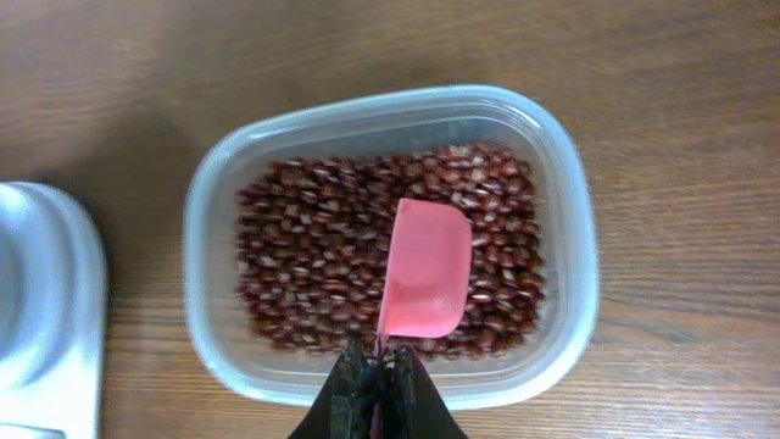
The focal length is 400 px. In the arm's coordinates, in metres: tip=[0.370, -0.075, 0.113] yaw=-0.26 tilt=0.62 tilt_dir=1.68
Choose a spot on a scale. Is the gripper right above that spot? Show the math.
Scale: at (53, 260)
Going straight down, the gripper lands at: (444, 317)
Error right in the image ≈ -0.239 m
Error up in the image ≈ 0.030 m
Image right, in the arm's axes = (cos(yaw), sin(yaw)) = (cos(-0.26), sin(-0.26)) = (0.966, -0.257)
Image up, in the arm's axes = (-sin(yaw), cos(yaw)) = (0.257, 0.966)
Move = error right × image right + error up × image up = -0.239 × (0.966, -0.257) + 0.030 × (0.257, 0.966) = (-0.223, 0.090) m
New position = tip + move = (0.370, -0.075) + (-0.223, 0.090) = (0.147, 0.015) m
Distance to move = √((-0.223)² + 0.090²) = 0.240 m
Lined up (within 0.02 m)? 0.240 ≥ 0.02, so no
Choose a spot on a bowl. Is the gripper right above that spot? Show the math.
Bowl: at (402, 122)
Going straight down, the gripper lands at: (444, 317)
Error right in the image ≈ -0.007 m
Error up in the image ≈ 0.082 m
Image right, in the arm's axes = (cos(yaw), sin(yaw)) = (cos(-0.26), sin(-0.26)) = (0.966, -0.257)
Image up, in the arm's axes = (-sin(yaw), cos(yaw)) = (0.257, 0.966)
Move = error right × image right + error up × image up = -0.007 × (0.966, -0.257) + 0.082 × (0.257, 0.966) = (0.014, 0.081) m
New position = tip + move = (0.370, -0.075) + (0.014, 0.081) = (0.384, 0.006) m
Distance to move = √(0.014² + 0.081²) = 0.082 m
Lined up (within 0.02 m)? 0.082 ≥ 0.02, so no
